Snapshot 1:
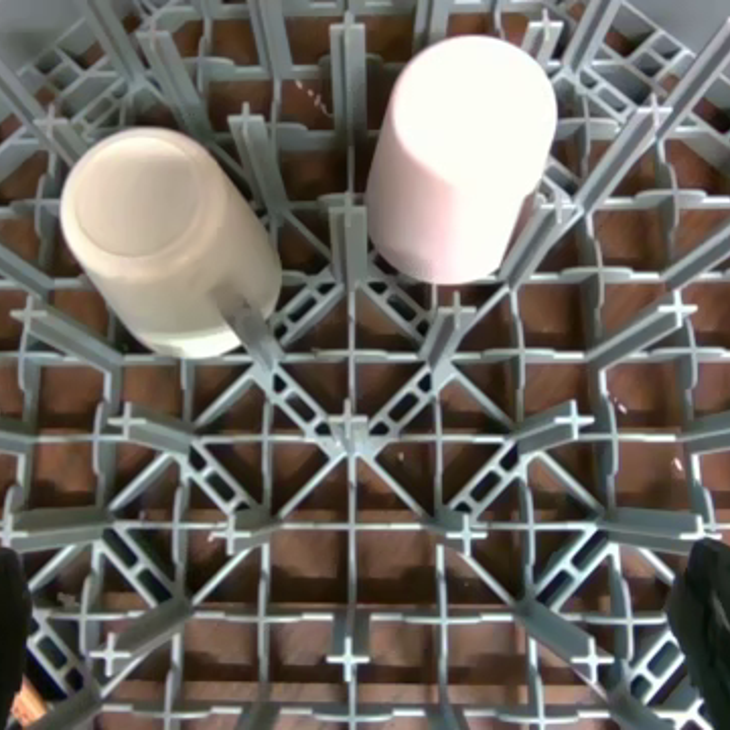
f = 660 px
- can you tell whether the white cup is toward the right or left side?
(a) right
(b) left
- b
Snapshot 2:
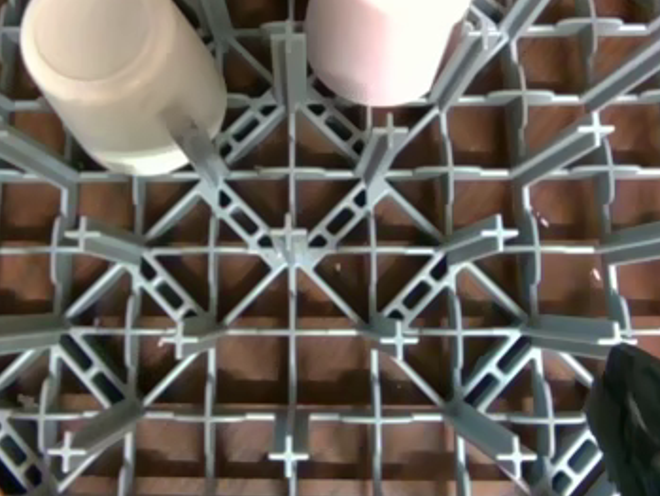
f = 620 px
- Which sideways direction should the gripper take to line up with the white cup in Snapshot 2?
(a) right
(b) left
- b
